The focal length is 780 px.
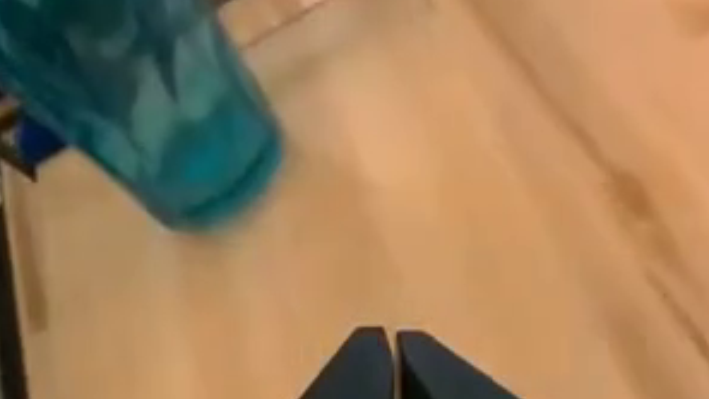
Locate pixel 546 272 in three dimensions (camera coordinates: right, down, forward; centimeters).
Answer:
(6.1, 2.3, 25.0)

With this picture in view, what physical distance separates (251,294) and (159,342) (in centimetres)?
4.1

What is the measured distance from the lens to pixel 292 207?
0.987 ft

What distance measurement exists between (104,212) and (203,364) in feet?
0.319

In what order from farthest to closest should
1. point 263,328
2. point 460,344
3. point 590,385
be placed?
point 263,328 > point 460,344 > point 590,385

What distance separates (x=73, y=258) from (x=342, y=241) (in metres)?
0.129

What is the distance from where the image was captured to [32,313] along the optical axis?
1.736 ft

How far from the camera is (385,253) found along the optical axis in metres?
0.275

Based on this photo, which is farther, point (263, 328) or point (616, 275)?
point (616, 275)

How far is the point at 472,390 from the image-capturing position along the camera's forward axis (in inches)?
3.29

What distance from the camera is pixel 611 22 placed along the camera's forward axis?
463mm

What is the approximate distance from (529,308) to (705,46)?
25.9 cm

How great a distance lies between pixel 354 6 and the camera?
33.7 cm

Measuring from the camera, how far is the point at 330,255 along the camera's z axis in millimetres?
284

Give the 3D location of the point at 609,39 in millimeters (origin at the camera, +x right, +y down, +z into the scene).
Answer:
(147, -92, 458)

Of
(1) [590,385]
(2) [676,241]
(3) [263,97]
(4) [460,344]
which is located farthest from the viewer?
(2) [676,241]

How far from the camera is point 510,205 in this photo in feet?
0.873

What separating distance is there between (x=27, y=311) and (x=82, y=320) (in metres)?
0.246

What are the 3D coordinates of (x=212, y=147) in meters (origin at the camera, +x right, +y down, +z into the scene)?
(-0.052, -0.019, 0.289)

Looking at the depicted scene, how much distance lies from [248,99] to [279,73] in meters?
0.041

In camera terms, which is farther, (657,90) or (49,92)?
(657,90)

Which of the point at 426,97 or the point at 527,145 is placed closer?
the point at 426,97

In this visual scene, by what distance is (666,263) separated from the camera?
1.260ft
